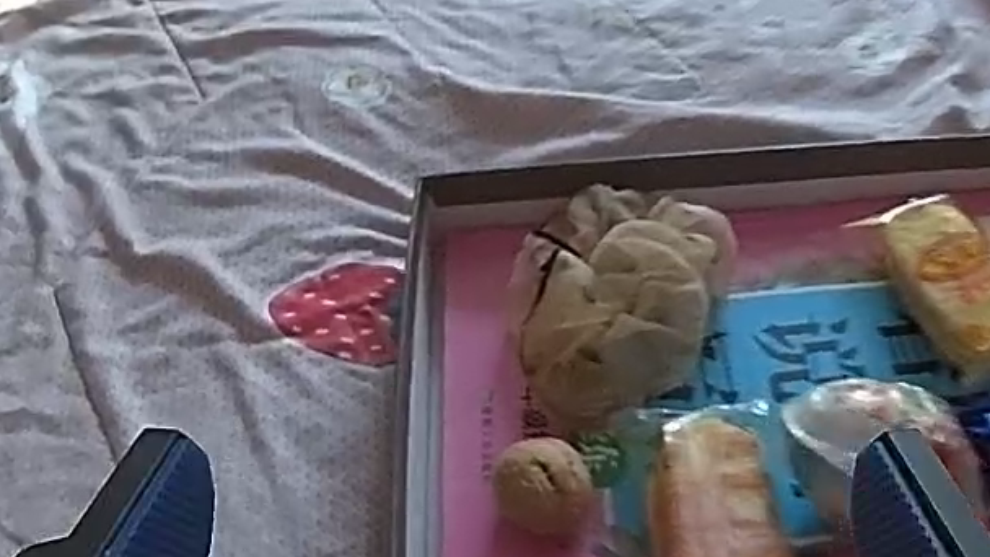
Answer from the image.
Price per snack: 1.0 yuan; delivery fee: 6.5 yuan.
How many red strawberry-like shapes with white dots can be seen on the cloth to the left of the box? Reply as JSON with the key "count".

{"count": 1}

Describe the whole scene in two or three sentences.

A shallow box with a pink and blue printed bottom sits on a wrinkled, pale cloth. Inside are a crumpled tan bundle, a small round brown item that looks like a walnut, and several items that seem to be wrapped snacks. Two dark gripper fingers poke in from the bottom edge of the photo.

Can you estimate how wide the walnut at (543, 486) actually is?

1.3 inches.

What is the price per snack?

The price per snack is 1.0 yuan.

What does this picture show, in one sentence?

It shows a gripper's view of an open box of assorted small items resting on a creased, light-colored cloth.

